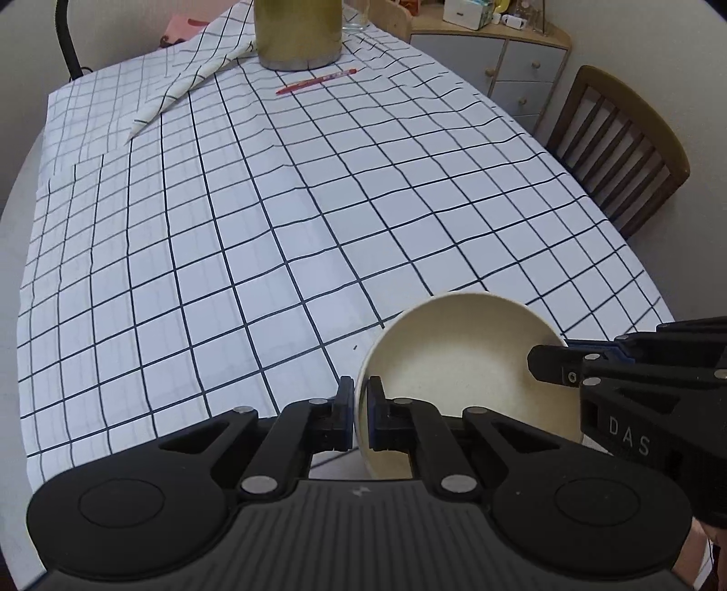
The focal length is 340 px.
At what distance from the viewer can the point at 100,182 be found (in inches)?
12.24

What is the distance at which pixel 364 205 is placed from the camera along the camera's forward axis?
0.300m

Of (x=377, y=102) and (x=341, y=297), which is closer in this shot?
(x=341, y=297)

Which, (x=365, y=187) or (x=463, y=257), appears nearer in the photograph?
(x=463, y=257)

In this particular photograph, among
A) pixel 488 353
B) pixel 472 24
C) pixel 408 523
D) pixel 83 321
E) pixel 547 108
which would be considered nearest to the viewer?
pixel 408 523

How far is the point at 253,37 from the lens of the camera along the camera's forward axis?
1.505ft

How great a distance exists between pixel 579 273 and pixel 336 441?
29.6cm

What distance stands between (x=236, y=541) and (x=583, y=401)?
0.136m

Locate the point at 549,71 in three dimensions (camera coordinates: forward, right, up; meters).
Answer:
(0.709, 0.556, 0.686)

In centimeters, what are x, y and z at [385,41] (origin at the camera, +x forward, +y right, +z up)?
(48.7, 4.6, 48.4)

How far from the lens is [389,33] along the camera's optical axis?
51.7cm

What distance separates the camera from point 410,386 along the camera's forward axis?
172 mm

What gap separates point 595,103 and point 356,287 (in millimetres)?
967

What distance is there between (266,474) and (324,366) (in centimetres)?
17.1

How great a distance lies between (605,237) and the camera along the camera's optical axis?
306mm

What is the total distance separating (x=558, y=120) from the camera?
2.647ft

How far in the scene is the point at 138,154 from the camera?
332 mm

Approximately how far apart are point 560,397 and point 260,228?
26.0 cm

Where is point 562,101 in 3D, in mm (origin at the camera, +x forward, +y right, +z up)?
(784, 631, 635)

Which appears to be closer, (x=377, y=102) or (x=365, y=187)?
(x=365, y=187)

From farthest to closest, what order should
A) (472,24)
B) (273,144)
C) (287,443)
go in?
(472,24)
(273,144)
(287,443)

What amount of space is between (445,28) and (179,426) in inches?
31.32

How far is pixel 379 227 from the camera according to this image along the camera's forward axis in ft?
0.948
